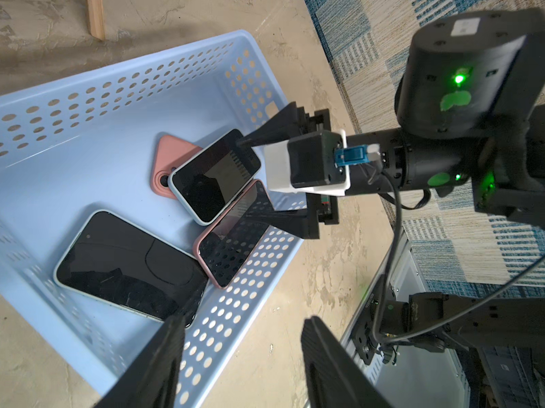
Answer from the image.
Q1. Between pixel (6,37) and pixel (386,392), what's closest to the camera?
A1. pixel (6,37)

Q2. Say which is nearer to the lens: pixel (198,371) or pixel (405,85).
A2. pixel (405,85)

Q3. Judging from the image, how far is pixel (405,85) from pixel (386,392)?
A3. 22.2 in

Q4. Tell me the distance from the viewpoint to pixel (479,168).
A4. 7.8 in

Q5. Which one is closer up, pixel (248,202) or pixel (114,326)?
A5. pixel (114,326)

